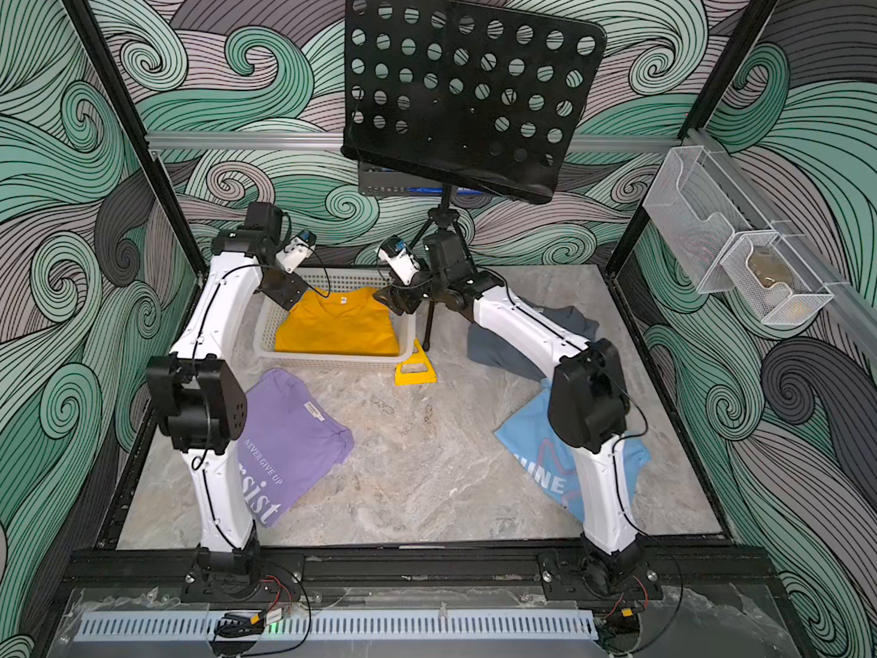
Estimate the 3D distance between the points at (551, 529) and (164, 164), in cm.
113.8
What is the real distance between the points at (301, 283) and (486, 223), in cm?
58.3
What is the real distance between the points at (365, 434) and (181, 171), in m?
0.756
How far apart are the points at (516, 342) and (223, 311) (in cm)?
41.1
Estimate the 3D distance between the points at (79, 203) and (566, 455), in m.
1.049
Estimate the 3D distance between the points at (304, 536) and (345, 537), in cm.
7.5
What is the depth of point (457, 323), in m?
1.121
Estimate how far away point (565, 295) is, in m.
1.190
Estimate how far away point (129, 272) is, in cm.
95.2
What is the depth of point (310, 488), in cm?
84.3
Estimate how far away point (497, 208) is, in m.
1.143
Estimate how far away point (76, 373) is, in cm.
78.7
